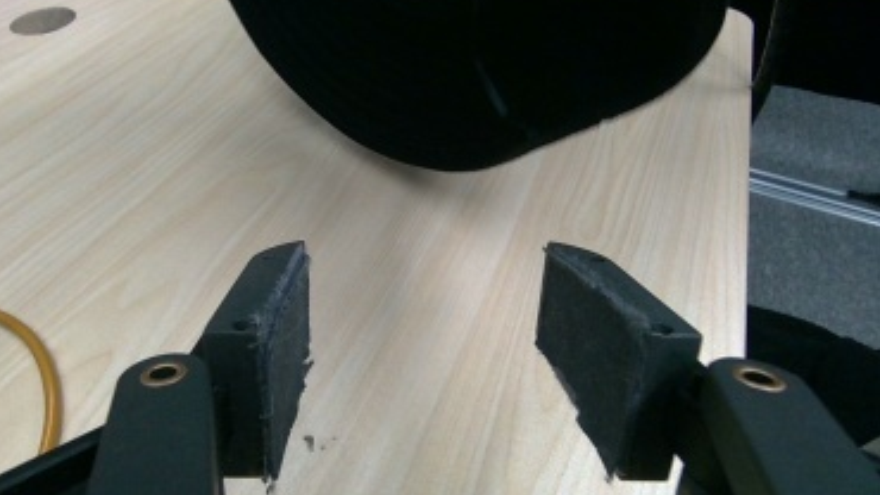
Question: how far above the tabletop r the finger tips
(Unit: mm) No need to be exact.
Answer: 97 millimeters.

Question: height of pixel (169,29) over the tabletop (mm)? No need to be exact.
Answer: 0 millimeters.

